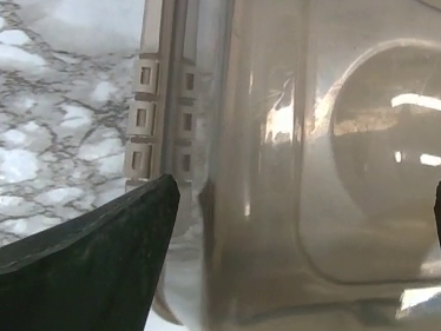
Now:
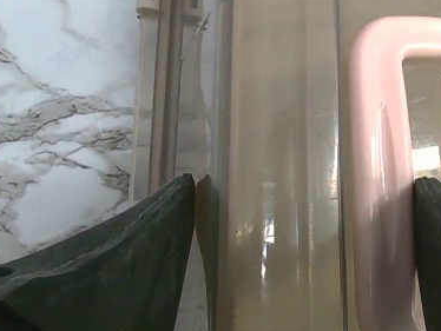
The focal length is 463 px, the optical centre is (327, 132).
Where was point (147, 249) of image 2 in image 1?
on the gripper
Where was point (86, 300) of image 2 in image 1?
on the gripper
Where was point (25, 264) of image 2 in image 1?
on the gripper
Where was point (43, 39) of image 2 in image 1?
out of view
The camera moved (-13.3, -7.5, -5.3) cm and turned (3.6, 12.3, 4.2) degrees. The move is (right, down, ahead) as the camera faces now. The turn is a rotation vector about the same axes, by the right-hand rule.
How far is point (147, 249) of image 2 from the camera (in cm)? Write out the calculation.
Match in image 1: it moves with the camera, so can't triangulate
Depth ≈ 10.7 cm
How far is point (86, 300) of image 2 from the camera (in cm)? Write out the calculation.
Match in image 1: it moves with the camera, so can't triangulate
Depth ≈ 8.0 cm
